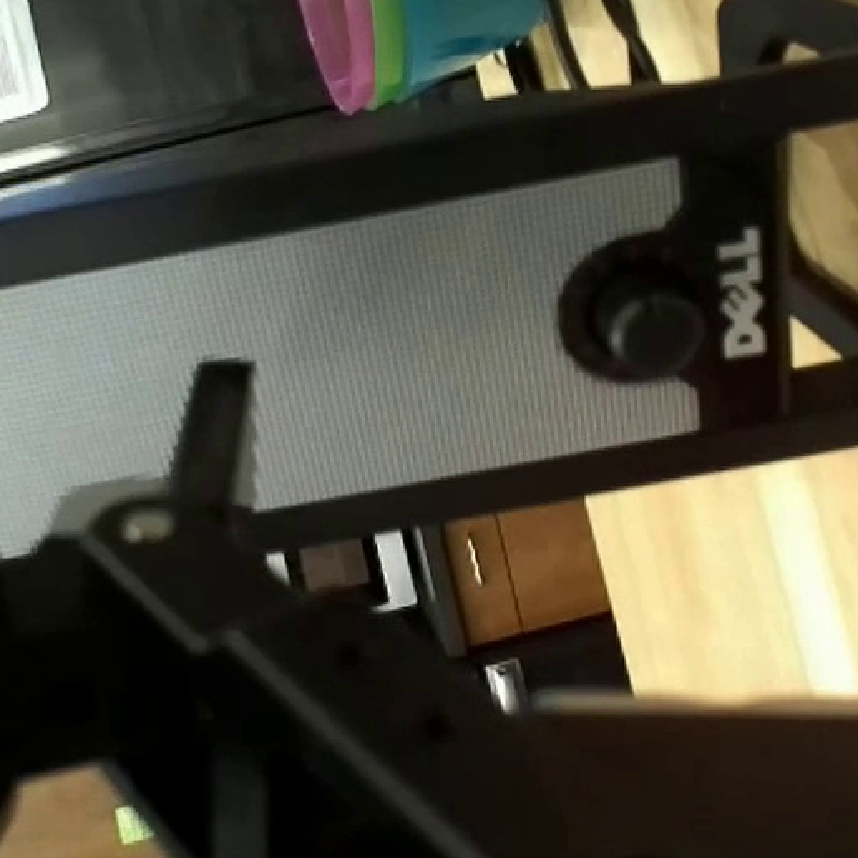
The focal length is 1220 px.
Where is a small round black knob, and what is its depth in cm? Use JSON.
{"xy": [648, 316], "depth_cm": 17.0}
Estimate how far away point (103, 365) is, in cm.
17.4
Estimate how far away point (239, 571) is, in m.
0.108
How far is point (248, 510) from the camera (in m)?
0.138
